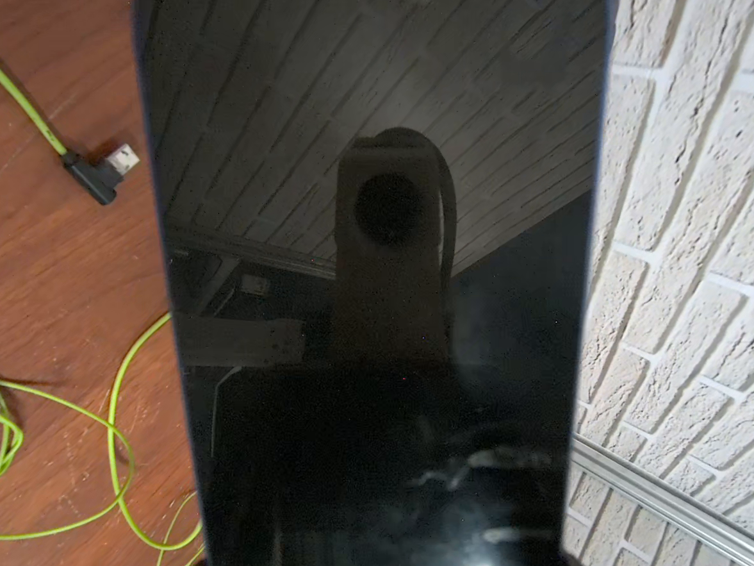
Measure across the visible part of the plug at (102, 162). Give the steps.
Physical size ≈ 1.8 cm
Opposite edges: (80, 185), (117, 148)
Size in pixels = √((117 − 80)² + (185 − 148)²) = 52 px
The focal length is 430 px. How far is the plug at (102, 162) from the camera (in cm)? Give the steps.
Depth = focal length × physical size ÷ size in pixels = 430 × 1.8 ÷ 52 = 14.9 cm
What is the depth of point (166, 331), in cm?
20.6
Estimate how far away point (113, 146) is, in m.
0.16
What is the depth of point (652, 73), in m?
0.35
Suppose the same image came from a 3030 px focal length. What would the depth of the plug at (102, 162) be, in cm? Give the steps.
Depth = focal length × physical size ÷ size in pixels = 3030 × 1.8 ÷ 52 = 104.9 cm
